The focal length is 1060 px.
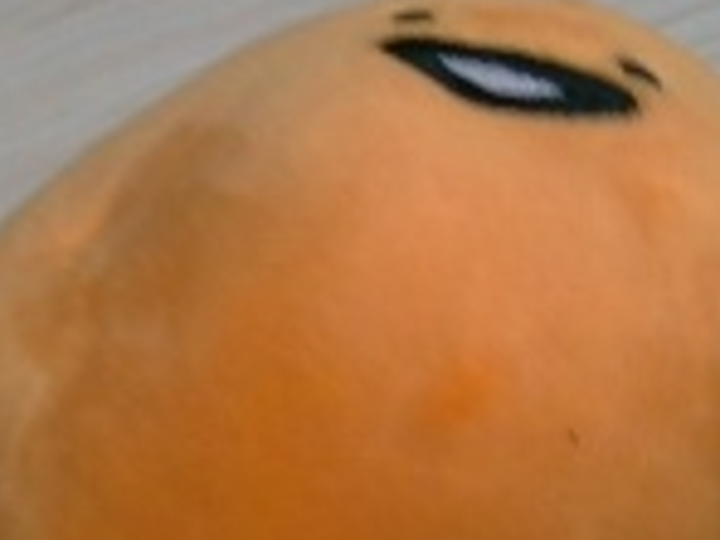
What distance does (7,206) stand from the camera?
0.858 feet

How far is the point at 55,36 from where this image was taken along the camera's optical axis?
32.2cm

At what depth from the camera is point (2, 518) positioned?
86 millimetres

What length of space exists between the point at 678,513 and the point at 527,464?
15 millimetres

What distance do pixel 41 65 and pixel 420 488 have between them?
26.2cm

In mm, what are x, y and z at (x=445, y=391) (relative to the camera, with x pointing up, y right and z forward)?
(-10, 7, 84)

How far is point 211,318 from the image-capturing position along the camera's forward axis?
0.087 metres

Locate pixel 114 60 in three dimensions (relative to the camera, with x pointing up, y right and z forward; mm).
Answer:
(63, -74, 312)

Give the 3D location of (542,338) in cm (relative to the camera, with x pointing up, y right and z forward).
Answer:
(-0.6, 1.5, 8.8)

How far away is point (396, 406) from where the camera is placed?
83 millimetres

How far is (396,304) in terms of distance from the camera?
8.5cm

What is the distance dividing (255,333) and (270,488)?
0.012m

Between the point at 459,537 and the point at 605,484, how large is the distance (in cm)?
1.3

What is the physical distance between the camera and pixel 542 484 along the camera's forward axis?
3.32 inches

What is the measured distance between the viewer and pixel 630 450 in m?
0.088

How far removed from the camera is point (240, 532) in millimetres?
81
